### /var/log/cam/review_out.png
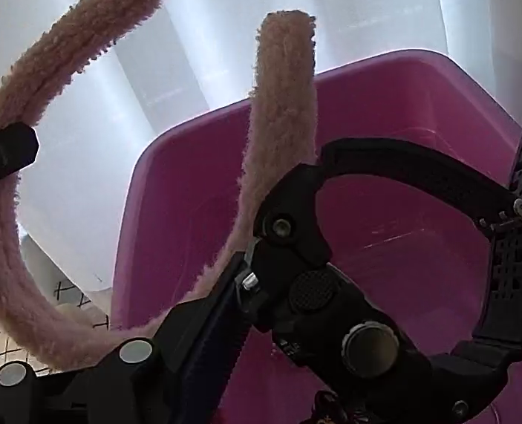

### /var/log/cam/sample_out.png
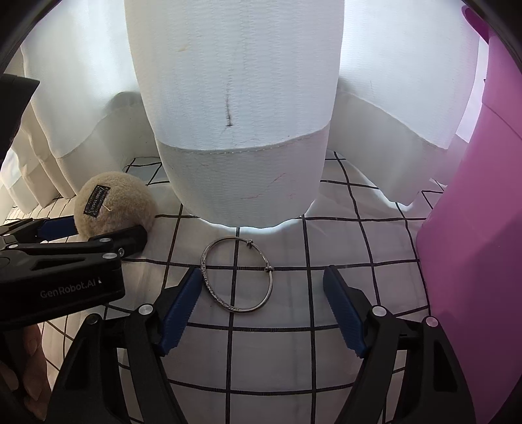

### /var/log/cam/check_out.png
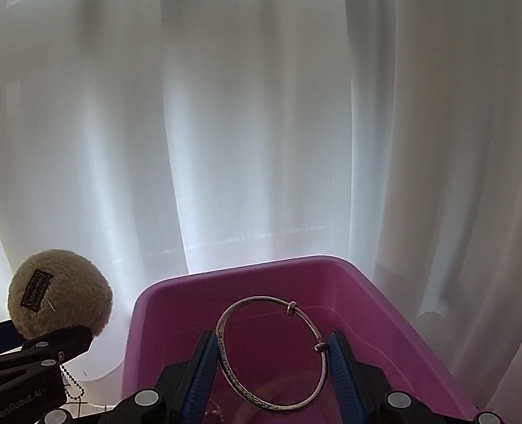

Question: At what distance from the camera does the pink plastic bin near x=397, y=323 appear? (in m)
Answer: 0.254 m

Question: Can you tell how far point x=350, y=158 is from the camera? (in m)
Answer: 0.368 m

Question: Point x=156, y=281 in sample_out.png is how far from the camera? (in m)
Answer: 0.135 m

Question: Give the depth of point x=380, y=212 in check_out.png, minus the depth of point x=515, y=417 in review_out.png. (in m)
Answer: 0.131 m

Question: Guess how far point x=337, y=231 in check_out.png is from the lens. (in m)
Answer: 0.410 m

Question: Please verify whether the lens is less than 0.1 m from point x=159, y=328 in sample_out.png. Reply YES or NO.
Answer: YES

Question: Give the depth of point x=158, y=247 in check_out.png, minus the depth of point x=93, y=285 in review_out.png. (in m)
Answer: -0.075 m

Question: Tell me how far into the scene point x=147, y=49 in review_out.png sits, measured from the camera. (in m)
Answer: 0.346 m

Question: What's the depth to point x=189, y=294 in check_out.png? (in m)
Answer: 0.365 m

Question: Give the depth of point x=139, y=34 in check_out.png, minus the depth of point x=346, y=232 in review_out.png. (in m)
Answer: -0.131 m

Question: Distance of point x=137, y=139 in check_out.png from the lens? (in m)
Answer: 0.328 m

